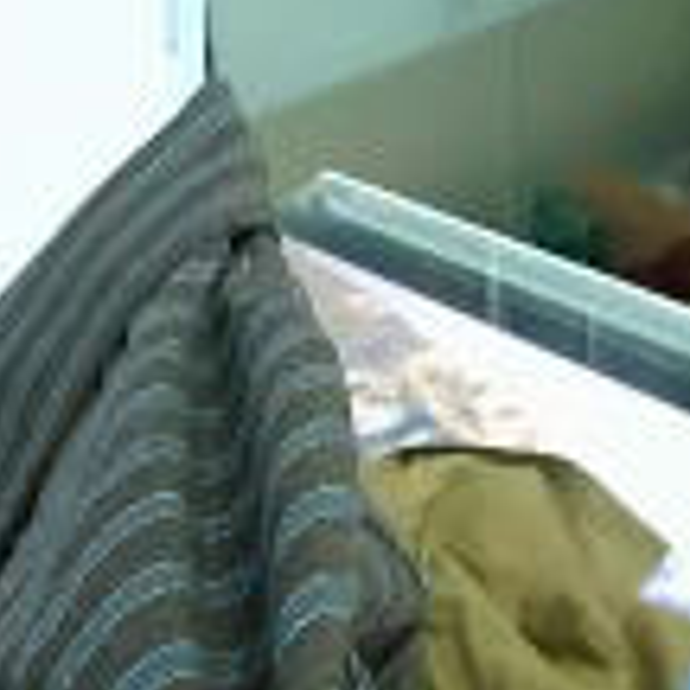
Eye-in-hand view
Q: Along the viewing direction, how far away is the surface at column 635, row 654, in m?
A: 0.884 m
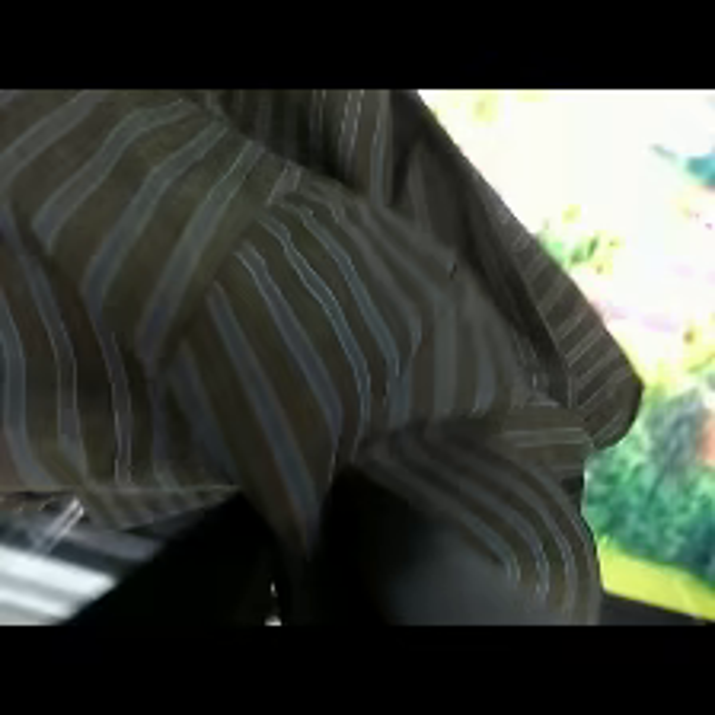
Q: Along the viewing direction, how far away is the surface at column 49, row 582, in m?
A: 0.363 m
